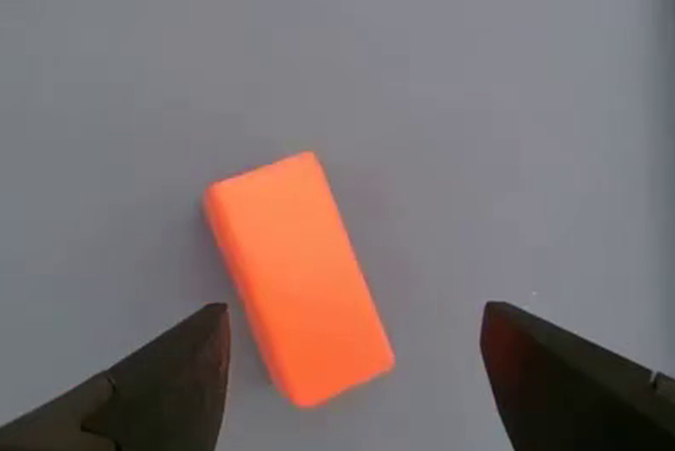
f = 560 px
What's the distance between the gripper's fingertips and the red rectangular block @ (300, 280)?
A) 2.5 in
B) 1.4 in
B
